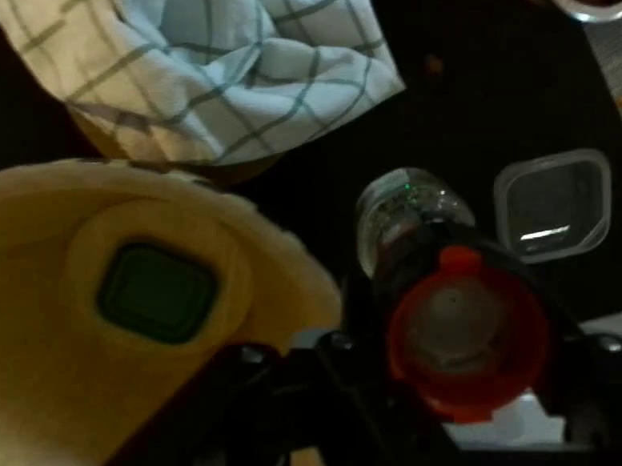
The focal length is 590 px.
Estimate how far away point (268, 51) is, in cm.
37.7
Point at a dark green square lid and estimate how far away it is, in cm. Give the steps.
Location: (158, 287)
Edges: (107, 272), (207, 315)
Span in the image = √((207 − 107)² + (315 − 272)²) = 109 px
Actual span ≈ 8.9 cm
Depth = focal length × actual span ÷ span in the image = 590 × 8.9 ÷ 109 = 48.2 cm
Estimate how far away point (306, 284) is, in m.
0.347
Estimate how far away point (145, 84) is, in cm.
32.3
